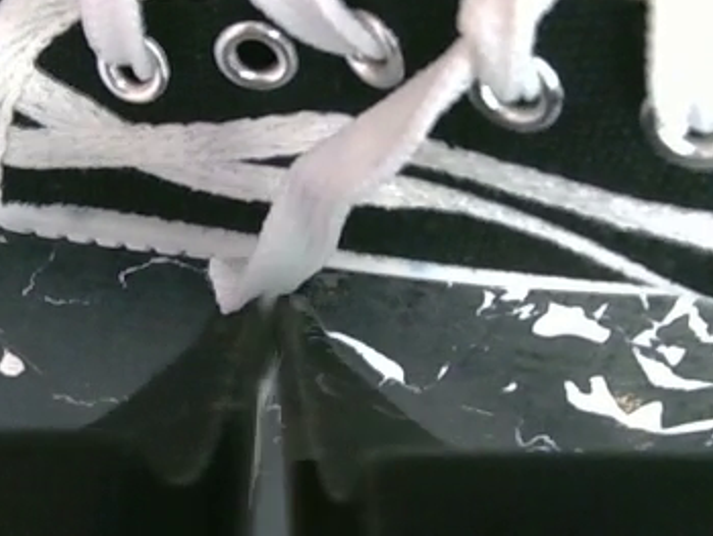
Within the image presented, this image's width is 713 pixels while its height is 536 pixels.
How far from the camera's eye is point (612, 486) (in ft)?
0.118

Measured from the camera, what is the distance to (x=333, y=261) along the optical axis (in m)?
0.111

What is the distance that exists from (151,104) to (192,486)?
4.4cm

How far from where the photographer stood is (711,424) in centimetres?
17.0

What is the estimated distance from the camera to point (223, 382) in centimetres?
10.7

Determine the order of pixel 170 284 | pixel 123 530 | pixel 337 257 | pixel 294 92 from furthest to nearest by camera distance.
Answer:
pixel 170 284 → pixel 337 257 → pixel 294 92 → pixel 123 530

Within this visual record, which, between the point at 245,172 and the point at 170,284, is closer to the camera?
the point at 245,172

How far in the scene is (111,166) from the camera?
97 millimetres

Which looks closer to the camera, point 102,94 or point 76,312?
point 102,94

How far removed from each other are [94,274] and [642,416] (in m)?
0.113

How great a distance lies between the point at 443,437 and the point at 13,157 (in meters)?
0.062

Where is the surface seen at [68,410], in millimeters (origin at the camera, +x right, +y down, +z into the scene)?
(-60, 30, 162)

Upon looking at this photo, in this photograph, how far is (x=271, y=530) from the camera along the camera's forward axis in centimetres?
17.9

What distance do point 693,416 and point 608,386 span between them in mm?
20

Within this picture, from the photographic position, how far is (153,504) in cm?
6.3

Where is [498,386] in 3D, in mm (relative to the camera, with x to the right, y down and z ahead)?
(28, 23, 164)

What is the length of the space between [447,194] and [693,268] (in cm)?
2.7

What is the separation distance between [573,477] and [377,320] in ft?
0.392

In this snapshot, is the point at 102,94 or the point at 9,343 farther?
the point at 9,343

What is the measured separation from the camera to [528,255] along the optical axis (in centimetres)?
10.2

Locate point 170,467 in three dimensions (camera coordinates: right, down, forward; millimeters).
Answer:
(-17, 18, 71)

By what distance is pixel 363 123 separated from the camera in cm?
8.5

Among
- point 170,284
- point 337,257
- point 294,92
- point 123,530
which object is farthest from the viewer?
point 170,284
